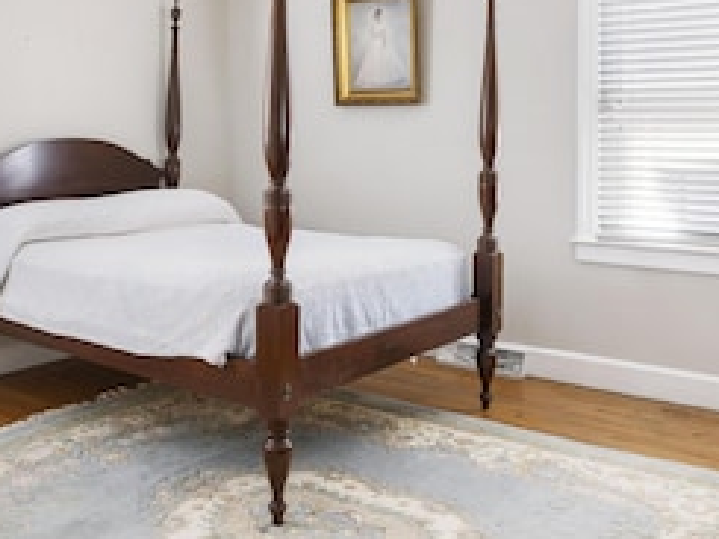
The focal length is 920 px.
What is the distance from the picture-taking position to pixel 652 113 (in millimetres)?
4174

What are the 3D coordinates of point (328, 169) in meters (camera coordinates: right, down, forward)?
(-0.18, -0.59, 5.29)

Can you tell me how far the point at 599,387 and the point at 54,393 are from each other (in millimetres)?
2531

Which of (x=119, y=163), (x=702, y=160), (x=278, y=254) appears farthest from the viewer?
(x=119, y=163)

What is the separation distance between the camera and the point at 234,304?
307cm

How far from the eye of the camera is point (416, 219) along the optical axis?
16.4ft

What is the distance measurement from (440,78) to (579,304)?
4.42 feet

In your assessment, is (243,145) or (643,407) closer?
(643,407)

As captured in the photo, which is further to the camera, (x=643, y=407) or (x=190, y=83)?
(x=190, y=83)

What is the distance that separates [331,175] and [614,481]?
99.8 inches

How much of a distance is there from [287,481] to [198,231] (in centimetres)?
166

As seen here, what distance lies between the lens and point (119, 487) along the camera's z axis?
10.6 feet

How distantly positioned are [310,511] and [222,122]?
318 centimetres

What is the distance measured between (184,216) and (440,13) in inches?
67.0

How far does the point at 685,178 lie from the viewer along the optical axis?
163 inches

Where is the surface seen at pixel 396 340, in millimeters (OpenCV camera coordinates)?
(132, 249, 3527)

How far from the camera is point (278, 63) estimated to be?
9.44 ft

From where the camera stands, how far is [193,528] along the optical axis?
292 cm

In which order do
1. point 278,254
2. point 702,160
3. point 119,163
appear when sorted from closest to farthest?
point 278,254, point 702,160, point 119,163

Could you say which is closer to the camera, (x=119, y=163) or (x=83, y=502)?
(x=83, y=502)

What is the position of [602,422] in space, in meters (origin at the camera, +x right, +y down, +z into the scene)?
(1.00, 0.61, 3.99)

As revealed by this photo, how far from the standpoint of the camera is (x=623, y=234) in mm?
4350

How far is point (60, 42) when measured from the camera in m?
4.62
